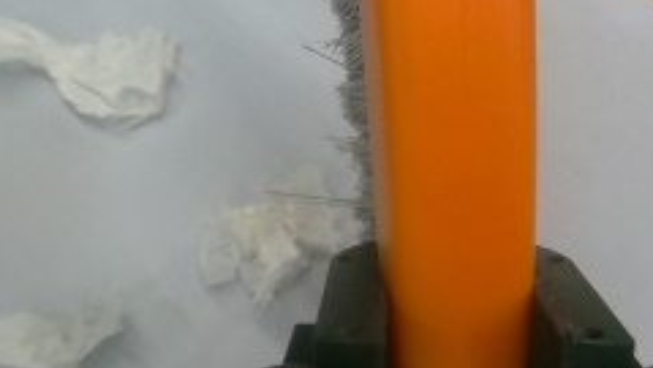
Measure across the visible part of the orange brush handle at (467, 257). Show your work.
Physical size ≈ 2.2 cm
Endpoints: (382, 261), (531, 255)
Size in pixels = √((531 − 382)² + (261 − 255)²) = 149 px
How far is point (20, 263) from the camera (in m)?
0.197
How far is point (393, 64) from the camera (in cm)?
7.9
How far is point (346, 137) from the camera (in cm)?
21.5
